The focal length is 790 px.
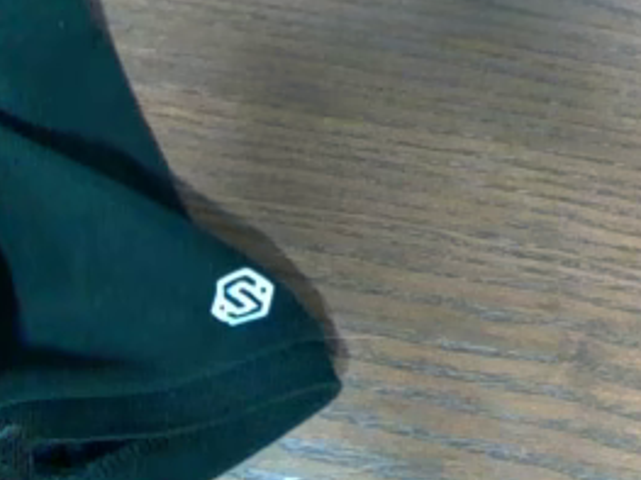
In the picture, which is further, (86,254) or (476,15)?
(476,15)

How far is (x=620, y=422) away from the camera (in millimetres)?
252

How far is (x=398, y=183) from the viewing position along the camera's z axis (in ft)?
0.873

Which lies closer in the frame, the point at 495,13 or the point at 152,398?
the point at 152,398

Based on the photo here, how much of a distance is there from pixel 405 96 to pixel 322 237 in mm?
57

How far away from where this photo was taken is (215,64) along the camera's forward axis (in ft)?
0.898

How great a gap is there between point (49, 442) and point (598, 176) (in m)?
0.191

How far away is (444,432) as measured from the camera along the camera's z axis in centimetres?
25.3

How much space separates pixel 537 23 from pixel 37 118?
17.1 cm

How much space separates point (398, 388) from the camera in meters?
0.256

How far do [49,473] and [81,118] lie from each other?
10.7cm

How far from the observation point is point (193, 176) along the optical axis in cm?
26.8

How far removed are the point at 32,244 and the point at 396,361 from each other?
11.8cm

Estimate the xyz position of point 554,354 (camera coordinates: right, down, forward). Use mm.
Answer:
(77, 37, 256)

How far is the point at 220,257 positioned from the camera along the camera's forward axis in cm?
24.6

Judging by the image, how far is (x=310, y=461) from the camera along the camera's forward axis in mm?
253

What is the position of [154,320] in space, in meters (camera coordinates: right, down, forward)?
(-0.049, 0.024, 0.248)

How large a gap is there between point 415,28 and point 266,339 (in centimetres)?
12.0

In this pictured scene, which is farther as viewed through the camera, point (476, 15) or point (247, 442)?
point (476, 15)

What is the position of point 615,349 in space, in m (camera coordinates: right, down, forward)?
(0.098, 0.036, 0.256)

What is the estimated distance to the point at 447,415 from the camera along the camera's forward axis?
10.01 inches
